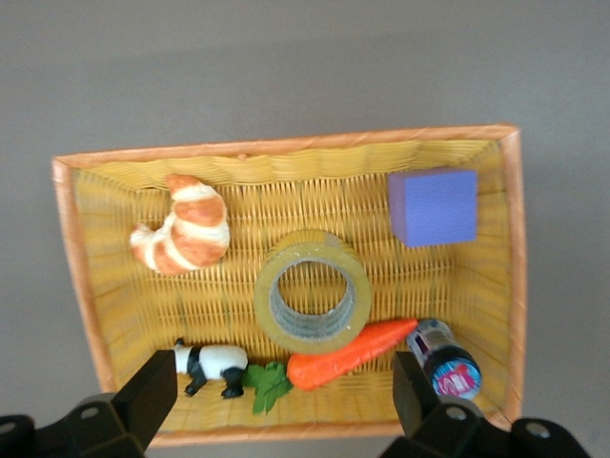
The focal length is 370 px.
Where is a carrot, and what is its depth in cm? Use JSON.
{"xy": [310, 371], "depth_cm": 37.4}
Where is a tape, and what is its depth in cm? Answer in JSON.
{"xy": [301, 333], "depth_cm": 36.2}
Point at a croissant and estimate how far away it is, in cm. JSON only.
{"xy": [192, 240], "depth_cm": 33.2}
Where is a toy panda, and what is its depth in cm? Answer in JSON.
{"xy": [206, 363], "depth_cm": 37.5}
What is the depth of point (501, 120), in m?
0.365
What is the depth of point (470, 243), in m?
0.364
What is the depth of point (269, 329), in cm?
35.0
